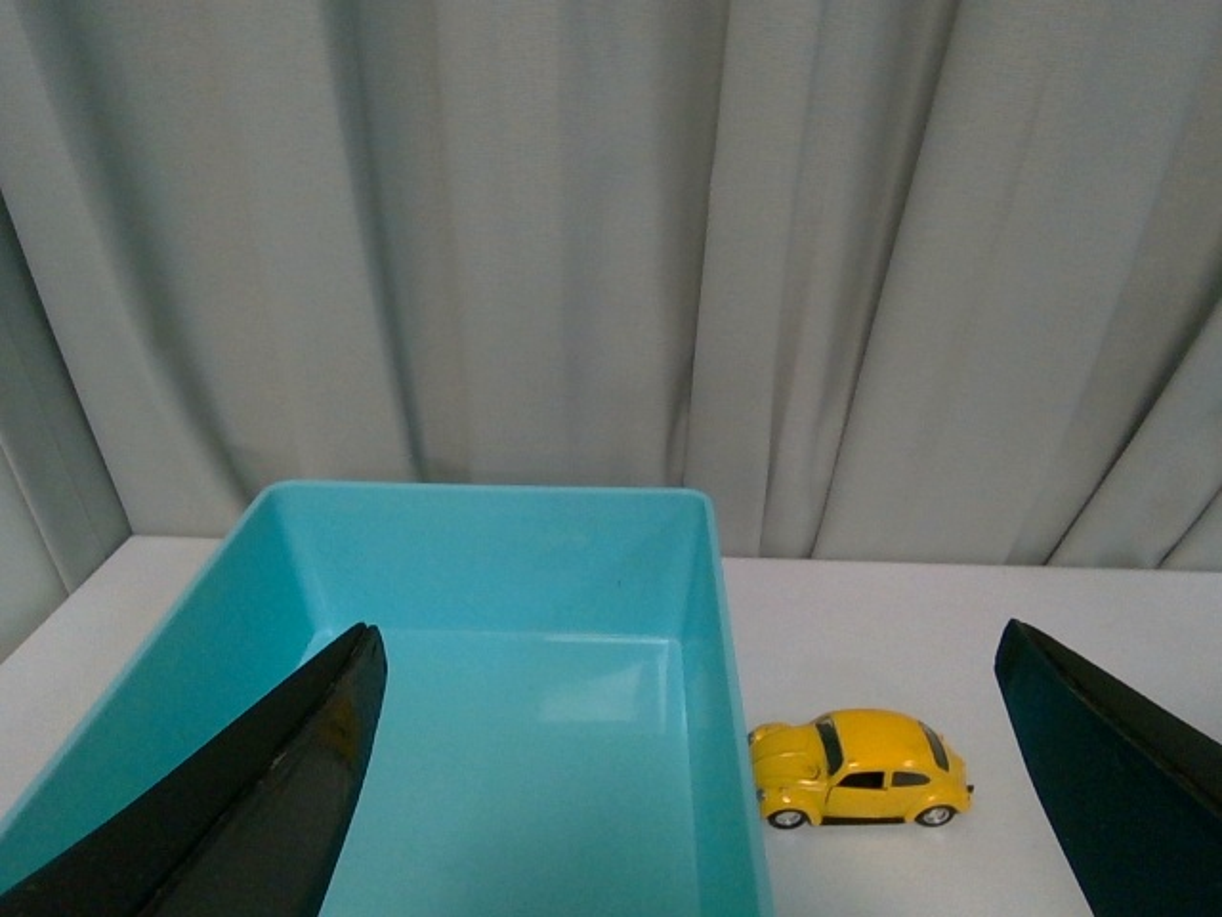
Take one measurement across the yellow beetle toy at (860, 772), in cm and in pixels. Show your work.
Actual span ≈ 4.9 cm
Edge pixels: (860, 709), (861, 822)
Apparent span = √((861 - 860)² + (822 - 709)²) = 113 px
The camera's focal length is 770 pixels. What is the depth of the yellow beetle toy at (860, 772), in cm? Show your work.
Depth = focal length · actual span / apparent span = 770 · 4.9 / 113 = 33.4 cm
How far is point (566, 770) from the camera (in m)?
0.38
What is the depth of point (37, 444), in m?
0.46
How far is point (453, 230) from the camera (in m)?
0.41
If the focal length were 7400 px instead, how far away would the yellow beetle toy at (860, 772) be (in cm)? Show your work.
Depth = focal length · actual span / apparent span = 7400 · 4.9 / 113 = 320.9 cm
